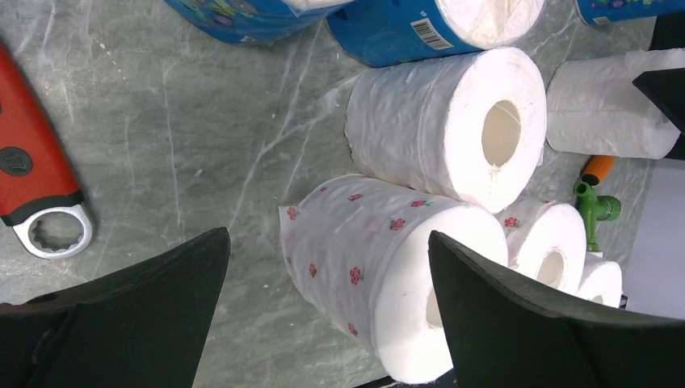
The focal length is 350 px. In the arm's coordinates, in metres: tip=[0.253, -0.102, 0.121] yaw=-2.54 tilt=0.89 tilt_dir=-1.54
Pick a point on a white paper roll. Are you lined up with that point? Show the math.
White paper roll: at (355, 230)
Going straight down, the gripper lands at: (244, 197)
Gap right in the picture ≈ 0.040 m
Gap up in the picture ≈ -0.011 m
Picture right, in the arm's axes = (cos(yaw), sin(yaw)) = (cos(-2.54), sin(-2.54)) = (-0.824, -0.566)
Picture up, in the arm's axes = (-sin(yaw), cos(yaw)) = (0.566, -0.824)
Move = gap right · picture right + gap up · picture up = 0.040 · (-0.824, -0.566) + (-0.011) · (0.566, -0.824) = (-0.039, -0.014) m
Target = tip + move = (0.253, -0.102) + (-0.039, -0.014) = (0.214, -0.116) m
Length of the move = √((-0.039)² + (-0.014)²) = 0.041 m
Lined up (within 0.02 m)? 0.041 ≥ 0.02, so no
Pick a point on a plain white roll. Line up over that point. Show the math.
Plain white roll: at (446, 127)
Going straight down, the gripper lands at: (244, 197)
Gap right in the picture ≈ 0.080 m
Gap up in the picture ≈ 0.047 m
Picture right, in the arm's axes = (cos(yaw), sin(yaw)) = (cos(-2.54), sin(-2.54)) = (-0.824, -0.566)
Picture up, in the arm's axes = (-sin(yaw), cos(yaw)) = (0.566, -0.824)
Move = gap right · picture right + gap up · picture up = 0.080 · (-0.824, -0.566) + 0.047 · (0.566, -0.824) = (-0.039, -0.084) m
Target = tip + move = (0.253, -0.102) + (-0.039, -0.084) = (0.214, -0.186) m
Length of the move = √((-0.039)² + (-0.084)²) = 0.093 m
Lined up before moving (within 0.02 m)? 0.093 ≥ 0.02, so no
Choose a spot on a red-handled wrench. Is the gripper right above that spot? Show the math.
Red-handled wrench: at (39, 185)
Going straight down, the gripper lands at: (244, 197)
Gap right in the picture ≈ -0.107 m
Gap up in the picture ≈ 0.018 m
Picture right, in the arm's axes = (cos(yaw), sin(yaw)) = (cos(-2.54), sin(-2.54)) = (-0.824, -0.566)
Picture up, in the arm's axes = (-sin(yaw), cos(yaw)) = (0.566, -0.824)
Move = gap right · picture right + gap up · picture up = -0.107 · (-0.824, -0.566) + 0.018 · (0.566, -0.824) = (0.098, 0.046) m
Target = tip + move = (0.253, -0.102) + (0.098, 0.046) = (0.351, -0.056) m
Length of the move = √(0.098² + 0.046²) = 0.108 m
Lined up (within 0.02 m)? 0.108 ≥ 0.02, so no
